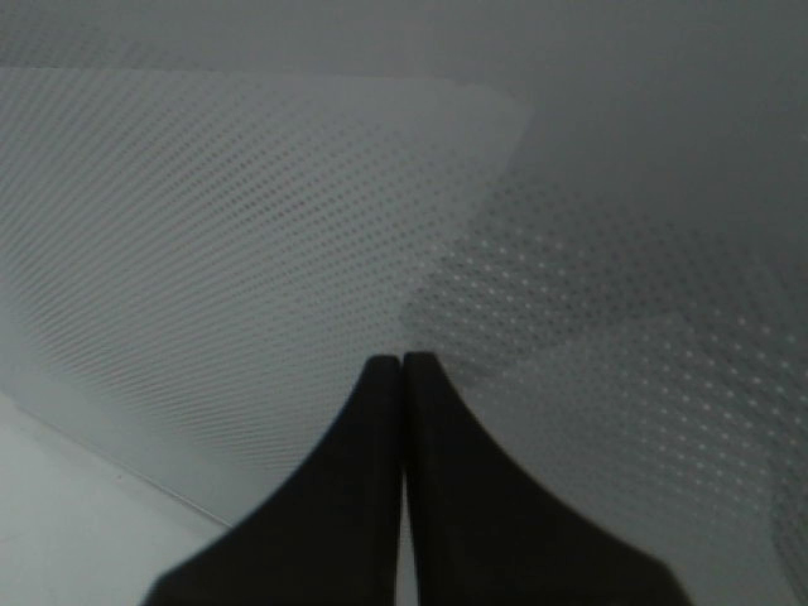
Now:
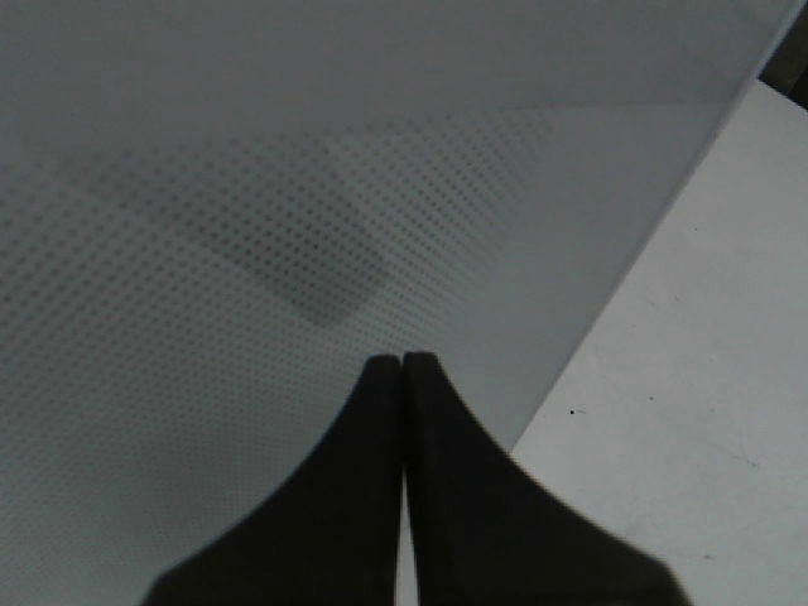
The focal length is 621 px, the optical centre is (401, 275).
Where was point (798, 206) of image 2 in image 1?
out of view
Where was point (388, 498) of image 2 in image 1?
on the gripper
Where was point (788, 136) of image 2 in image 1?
out of view
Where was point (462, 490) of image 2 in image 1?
on the gripper
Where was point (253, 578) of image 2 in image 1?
on the gripper
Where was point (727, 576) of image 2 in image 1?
out of view
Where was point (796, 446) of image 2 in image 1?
out of view
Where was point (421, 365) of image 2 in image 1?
on the gripper
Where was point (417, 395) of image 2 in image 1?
on the gripper
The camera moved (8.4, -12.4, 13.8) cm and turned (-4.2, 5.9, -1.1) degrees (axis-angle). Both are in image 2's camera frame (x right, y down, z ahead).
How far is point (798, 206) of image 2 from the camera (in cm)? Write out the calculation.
Same point in image 1: out of view, so can't triangulate
Estimated depth ≈ 48.7 cm
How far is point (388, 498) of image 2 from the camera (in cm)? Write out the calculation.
Same point in image 1: it moves with the camera, so can't triangulate
Estimated depth ≈ 7.5 cm
